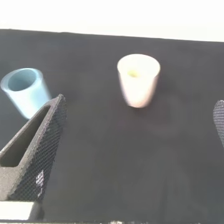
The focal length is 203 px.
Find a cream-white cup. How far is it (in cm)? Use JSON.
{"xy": [137, 79], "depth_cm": 39.4}
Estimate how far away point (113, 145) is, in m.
0.416
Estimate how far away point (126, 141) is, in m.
0.419
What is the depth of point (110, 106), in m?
0.483
